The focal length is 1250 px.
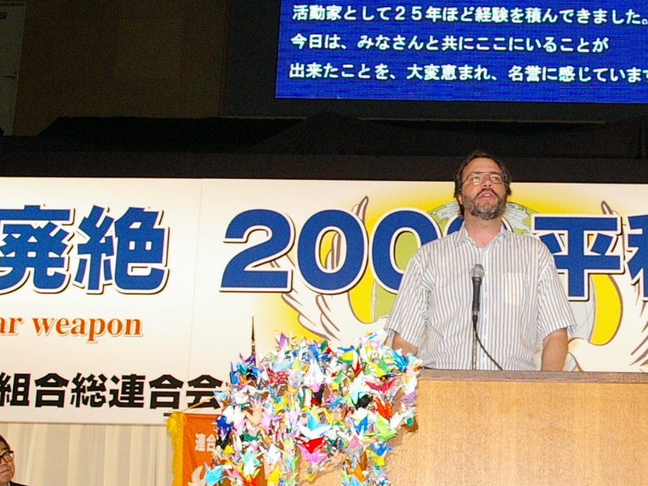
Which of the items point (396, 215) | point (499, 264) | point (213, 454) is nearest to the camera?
point (213, 454)

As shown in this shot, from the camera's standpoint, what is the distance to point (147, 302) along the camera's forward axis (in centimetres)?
639

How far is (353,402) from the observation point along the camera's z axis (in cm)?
293

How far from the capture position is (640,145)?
20.9ft

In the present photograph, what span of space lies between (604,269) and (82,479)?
2811 mm

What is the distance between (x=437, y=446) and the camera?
3.02 metres

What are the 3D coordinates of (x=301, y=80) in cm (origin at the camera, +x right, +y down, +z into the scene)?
(-12, -91, 703)

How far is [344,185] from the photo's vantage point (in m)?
6.47

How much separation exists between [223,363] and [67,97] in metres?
2.94

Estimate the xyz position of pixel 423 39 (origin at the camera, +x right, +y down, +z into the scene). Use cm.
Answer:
(56, -114, 696)

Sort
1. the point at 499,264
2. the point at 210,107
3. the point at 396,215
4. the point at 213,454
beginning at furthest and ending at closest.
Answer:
the point at 210,107 → the point at 396,215 → the point at 499,264 → the point at 213,454

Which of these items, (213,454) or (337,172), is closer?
(213,454)

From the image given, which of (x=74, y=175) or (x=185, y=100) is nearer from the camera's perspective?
(x=74, y=175)

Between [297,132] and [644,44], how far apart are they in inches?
78.6

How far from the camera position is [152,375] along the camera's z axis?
20.6ft

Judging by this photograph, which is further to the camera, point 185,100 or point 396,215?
point 185,100

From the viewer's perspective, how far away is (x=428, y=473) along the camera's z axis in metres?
3.01

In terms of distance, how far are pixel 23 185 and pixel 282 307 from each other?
153cm

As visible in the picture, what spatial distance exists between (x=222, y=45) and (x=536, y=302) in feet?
16.2

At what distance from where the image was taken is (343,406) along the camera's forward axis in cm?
295

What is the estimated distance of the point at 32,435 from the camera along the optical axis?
21.3 feet

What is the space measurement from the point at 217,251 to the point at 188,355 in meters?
0.55

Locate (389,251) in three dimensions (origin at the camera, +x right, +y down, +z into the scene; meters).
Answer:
(0.34, 0.04, 6.34)
